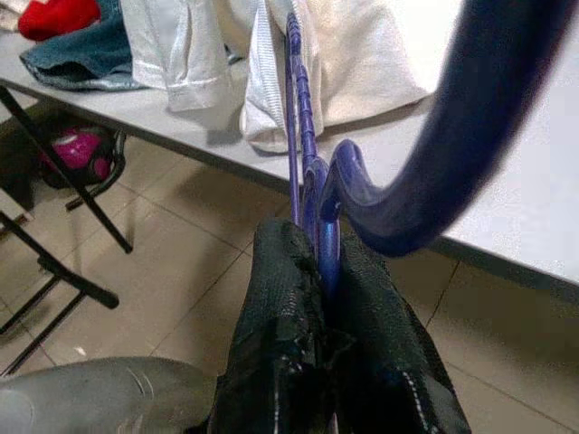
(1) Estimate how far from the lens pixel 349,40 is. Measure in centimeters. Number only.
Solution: 22.6
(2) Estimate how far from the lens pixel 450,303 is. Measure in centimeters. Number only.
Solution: 85.0
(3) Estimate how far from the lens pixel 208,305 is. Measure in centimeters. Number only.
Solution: 97.1
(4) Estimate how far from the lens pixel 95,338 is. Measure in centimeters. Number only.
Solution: 98.3
